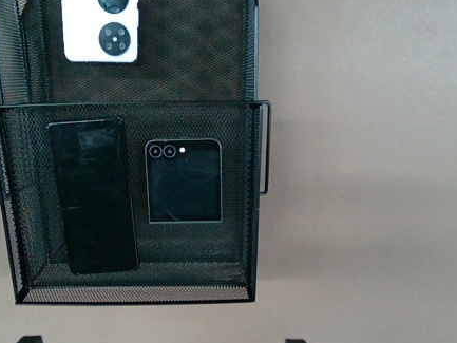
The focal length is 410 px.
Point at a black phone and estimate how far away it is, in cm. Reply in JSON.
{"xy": [88, 148], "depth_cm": 37.8}
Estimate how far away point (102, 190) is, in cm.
39.0
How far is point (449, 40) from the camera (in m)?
0.49
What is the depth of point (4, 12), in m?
0.39
